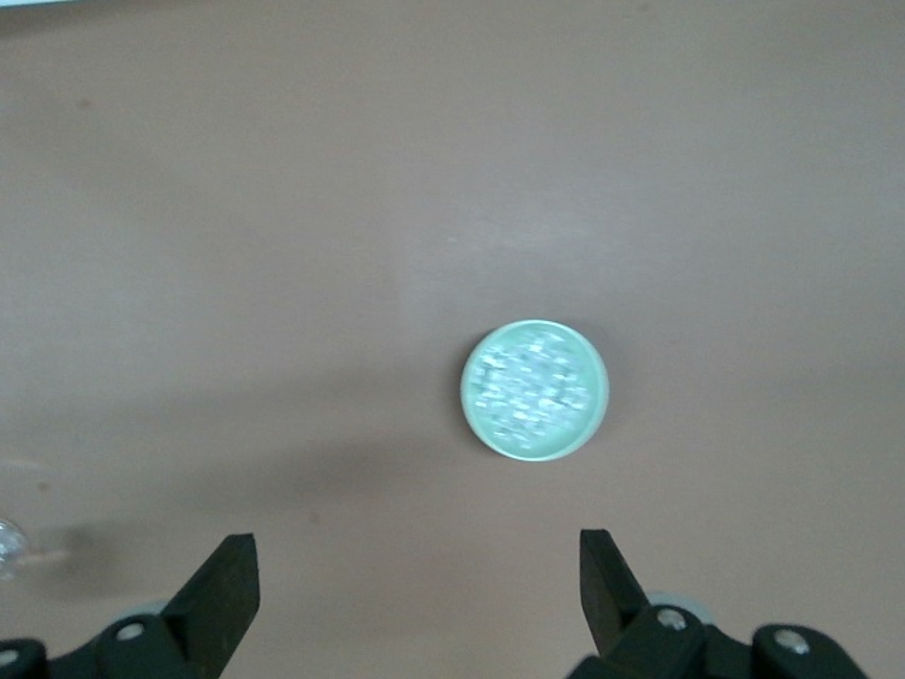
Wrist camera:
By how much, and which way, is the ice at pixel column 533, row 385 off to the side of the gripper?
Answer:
Right by 9.2 cm
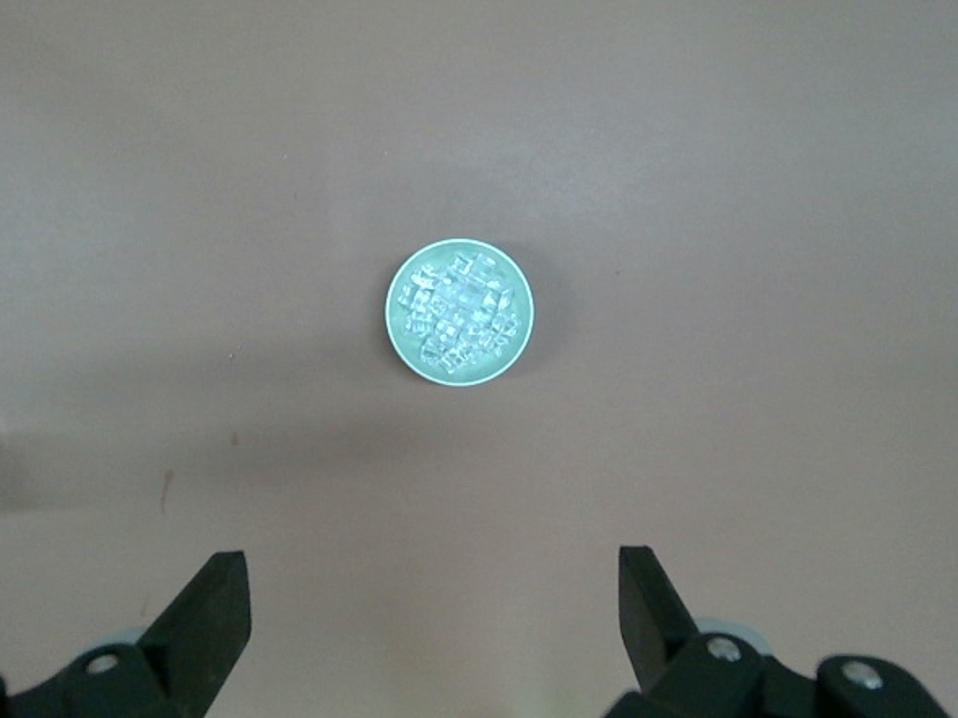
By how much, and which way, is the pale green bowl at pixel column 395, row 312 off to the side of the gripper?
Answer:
Left by 6.0 cm
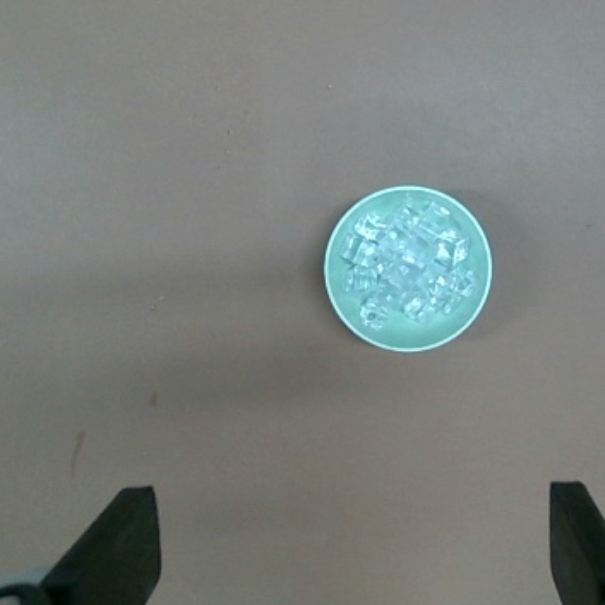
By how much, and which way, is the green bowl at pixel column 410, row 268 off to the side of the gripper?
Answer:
Right by 2.5 cm
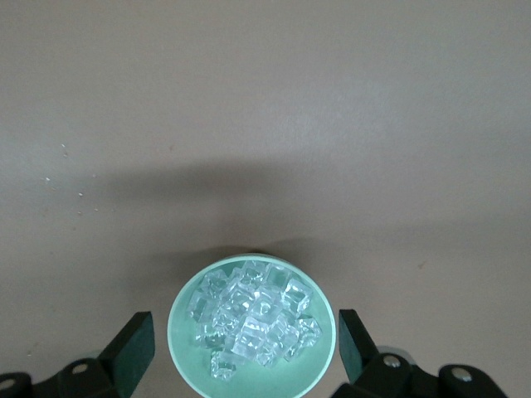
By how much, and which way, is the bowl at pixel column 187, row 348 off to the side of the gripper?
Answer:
Left by 5.7 cm
